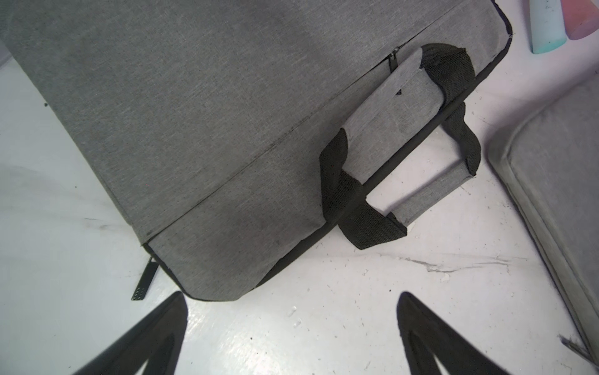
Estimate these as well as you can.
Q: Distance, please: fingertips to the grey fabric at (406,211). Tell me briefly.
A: Right now, the grey fabric at (406,211) is 14.9 cm from the gripper tips.
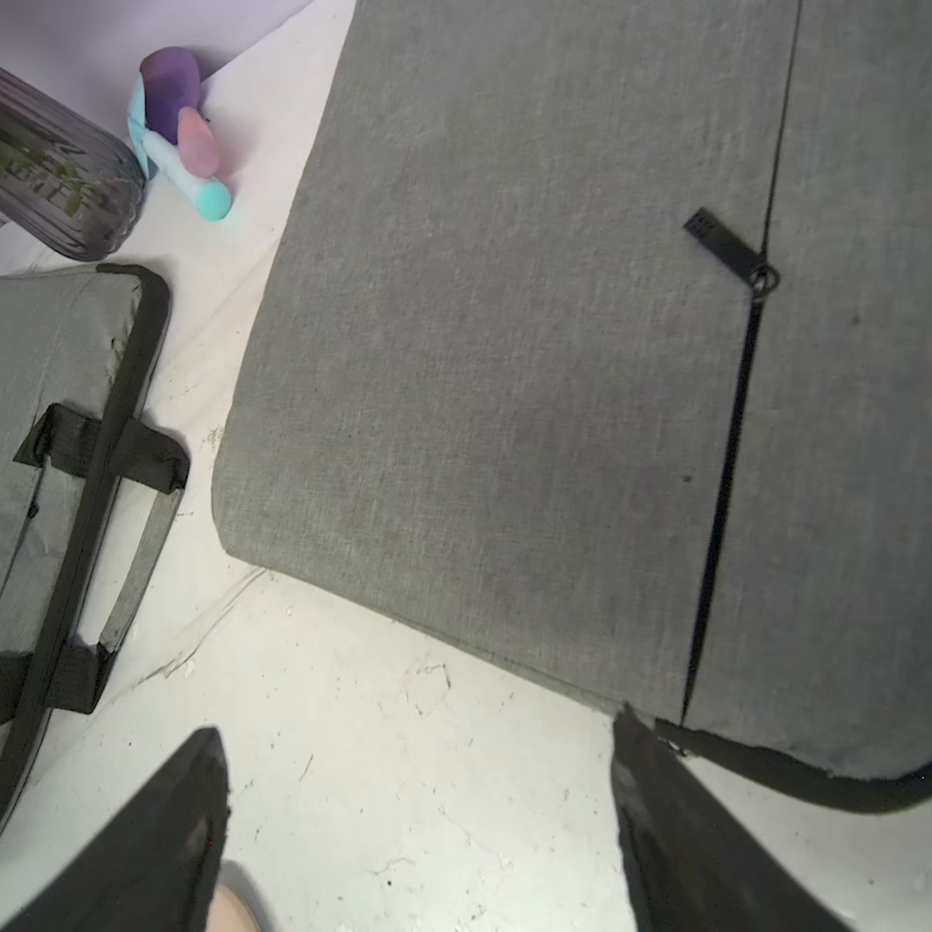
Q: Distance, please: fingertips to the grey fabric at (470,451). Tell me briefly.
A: Right now, the grey fabric at (470,451) is 12.1 cm from the gripper tips.
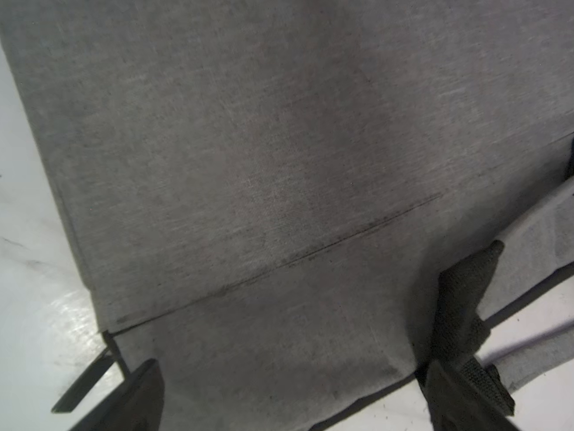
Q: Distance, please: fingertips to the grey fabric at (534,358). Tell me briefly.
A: Right now, the grey fabric at (534,358) is 16.9 cm from the gripper tips.
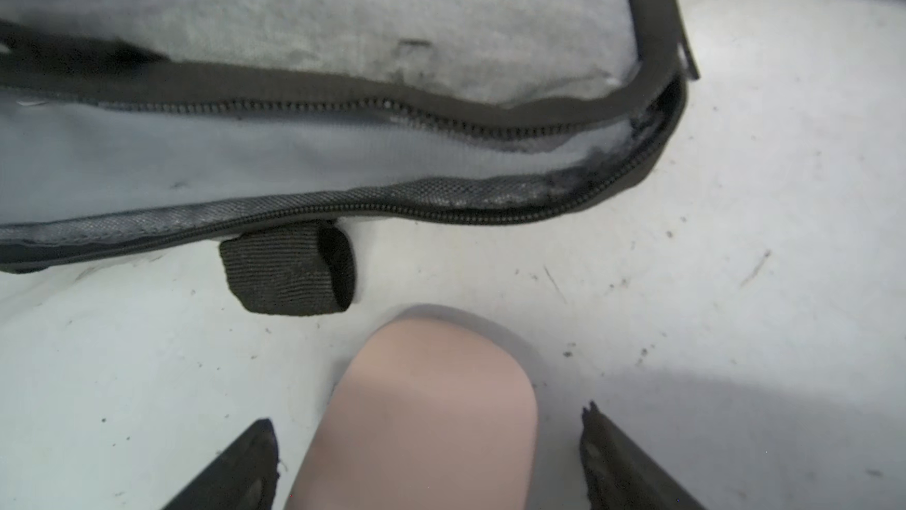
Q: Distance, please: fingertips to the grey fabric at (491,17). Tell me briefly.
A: Right now, the grey fabric at (491,17) is 10.3 cm from the gripper tips.
